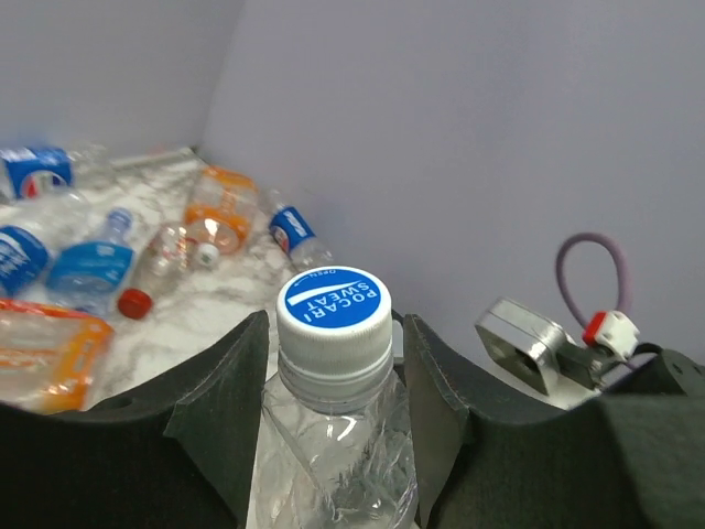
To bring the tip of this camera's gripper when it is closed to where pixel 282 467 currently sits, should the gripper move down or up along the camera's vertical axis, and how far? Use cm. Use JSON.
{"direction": "down", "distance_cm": 4.9}

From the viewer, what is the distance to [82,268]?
513mm

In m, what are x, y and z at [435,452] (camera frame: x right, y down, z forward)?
(0.015, 0.034, 0.081)

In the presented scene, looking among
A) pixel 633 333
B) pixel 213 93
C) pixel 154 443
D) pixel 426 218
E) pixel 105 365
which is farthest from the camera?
pixel 213 93

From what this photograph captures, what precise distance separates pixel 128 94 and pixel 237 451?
729mm

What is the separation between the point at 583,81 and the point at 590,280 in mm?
275

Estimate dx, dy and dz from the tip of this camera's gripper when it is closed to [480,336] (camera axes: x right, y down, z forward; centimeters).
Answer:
(7.8, 1.9, 9.9)

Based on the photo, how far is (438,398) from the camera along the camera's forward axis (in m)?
0.08

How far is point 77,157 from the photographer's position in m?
0.64

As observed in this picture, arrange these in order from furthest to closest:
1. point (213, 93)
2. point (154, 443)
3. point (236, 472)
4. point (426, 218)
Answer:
point (213, 93) → point (426, 218) → point (236, 472) → point (154, 443)

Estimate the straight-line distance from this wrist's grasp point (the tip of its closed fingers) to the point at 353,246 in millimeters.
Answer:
661

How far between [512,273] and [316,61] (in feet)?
1.54

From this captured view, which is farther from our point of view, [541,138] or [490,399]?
[541,138]

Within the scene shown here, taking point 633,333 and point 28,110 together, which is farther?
point 28,110

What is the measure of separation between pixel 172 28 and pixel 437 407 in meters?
0.75

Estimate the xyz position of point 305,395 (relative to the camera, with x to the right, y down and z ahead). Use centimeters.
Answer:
(-1.6, 3.9, 13.5)

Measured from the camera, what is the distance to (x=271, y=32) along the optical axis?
0.73 meters

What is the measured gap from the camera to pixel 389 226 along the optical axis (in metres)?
0.76

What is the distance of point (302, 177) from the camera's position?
0.81 meters

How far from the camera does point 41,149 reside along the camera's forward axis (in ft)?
1.95

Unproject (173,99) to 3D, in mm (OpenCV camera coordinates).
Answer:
(-321, -299, 753)

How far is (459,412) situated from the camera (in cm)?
6.6

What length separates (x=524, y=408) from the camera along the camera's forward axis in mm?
71

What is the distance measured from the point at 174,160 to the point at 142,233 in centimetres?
23.0

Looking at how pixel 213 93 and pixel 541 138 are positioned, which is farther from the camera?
pixel 213 93

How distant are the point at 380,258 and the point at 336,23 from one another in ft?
1.28

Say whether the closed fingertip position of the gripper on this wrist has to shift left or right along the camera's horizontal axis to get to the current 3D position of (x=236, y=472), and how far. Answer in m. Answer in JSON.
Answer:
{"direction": "left", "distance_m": 0.022}
